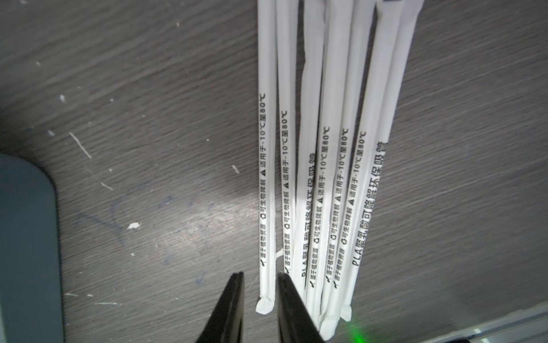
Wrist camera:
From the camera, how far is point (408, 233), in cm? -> 14.7 cm
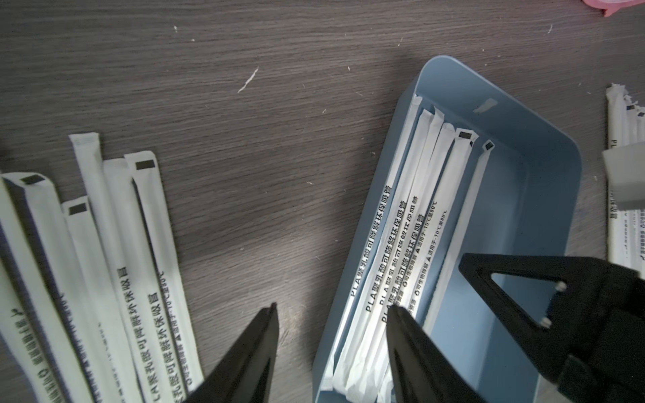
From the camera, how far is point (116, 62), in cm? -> 14.7 cm
